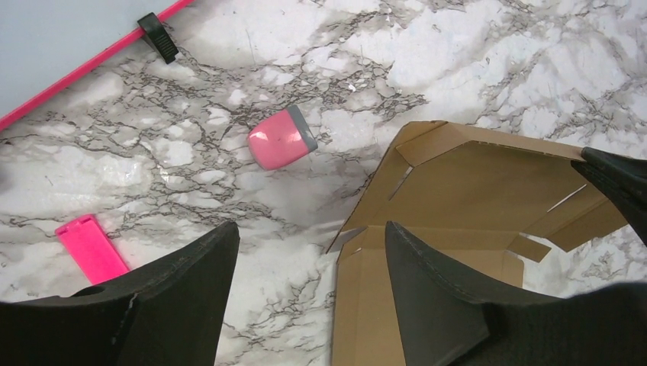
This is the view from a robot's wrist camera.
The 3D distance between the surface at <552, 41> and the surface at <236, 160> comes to 43.4 cm.
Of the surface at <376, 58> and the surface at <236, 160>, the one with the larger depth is the surface at <376, 58>.
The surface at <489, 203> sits 30.8 cm from the camera.
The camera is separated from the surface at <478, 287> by 7.4 cm.
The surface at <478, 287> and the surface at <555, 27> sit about 50.1 cm from each other.
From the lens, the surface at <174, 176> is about 27.0 cm away.
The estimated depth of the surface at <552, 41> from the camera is 42.9 cm.
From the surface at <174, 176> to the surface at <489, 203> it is 28.1 cm.
